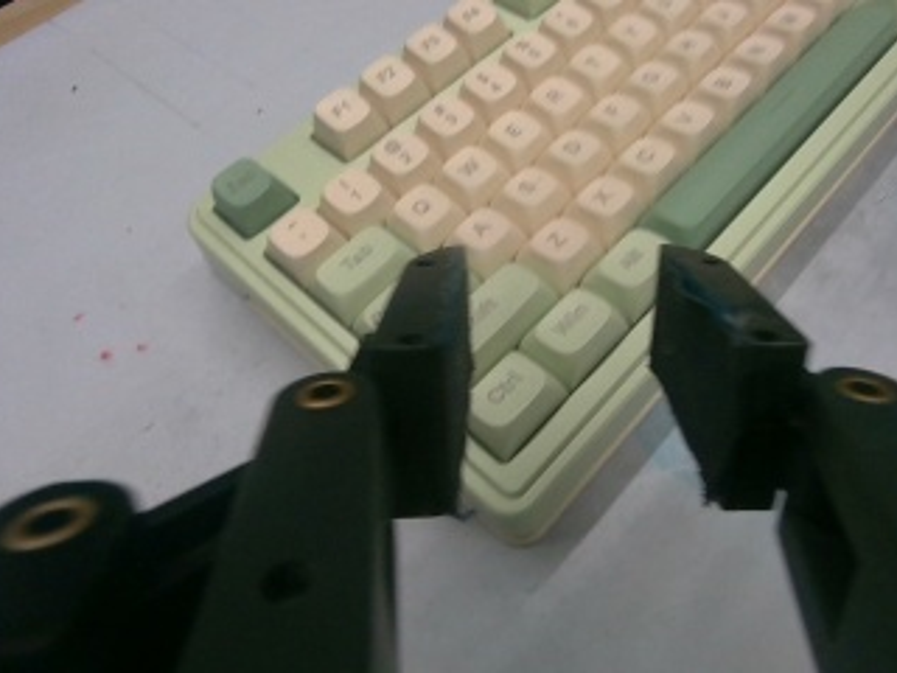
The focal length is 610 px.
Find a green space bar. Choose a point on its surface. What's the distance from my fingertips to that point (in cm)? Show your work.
Where the fingertips would meet: at (557, 310), depth ~ 10.8 cm
Green space bar: at (688, 217), depth ~ 15.8 cm
Ahead = object depth - fingertip depth = 15.8 - 10.8 = 5.0 cm
Right of the fingertips ~ 3.6 cm
Down from the fingertips ~ -2.7 cm
Distance = sqrt(ahead**2 + right**2 + down**2) = sqrt(5.0**2 + 3.6**2 + (-2.7)**2) = 6.7 cm
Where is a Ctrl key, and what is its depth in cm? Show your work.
Pixel: (519, 393)
Edges: (477, 438), (545, 371)
Size in pixels = sqrt((545 - 477)**2 + (438 - 371)**2) = 95 px
Physical size ~ 2.2 cm
Depth = focal length * physical size / size in pixels = 610 * 2.2 / 95 = 14.1 cm
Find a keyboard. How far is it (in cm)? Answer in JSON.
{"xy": [573, 133], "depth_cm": 17.8}
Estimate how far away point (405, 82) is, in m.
0.191
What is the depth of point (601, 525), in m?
0.149
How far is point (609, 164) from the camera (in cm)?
17.7
